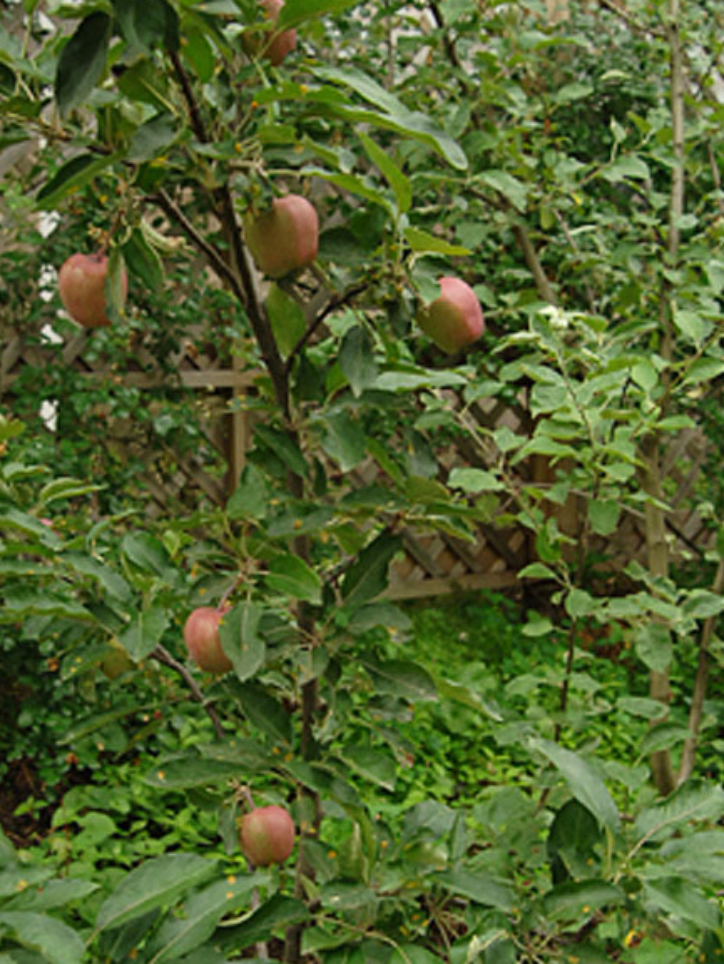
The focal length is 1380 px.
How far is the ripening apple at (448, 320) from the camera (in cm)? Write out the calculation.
Endpoints: (452, 275), (452, 354)
Physical size ≈ 7.7 cm
Size in pixels = 354 − 275 = 79 px
Depth = focal length × physical size / size in pixels = 1380 × 7.7 / 79 = 134.5 cm
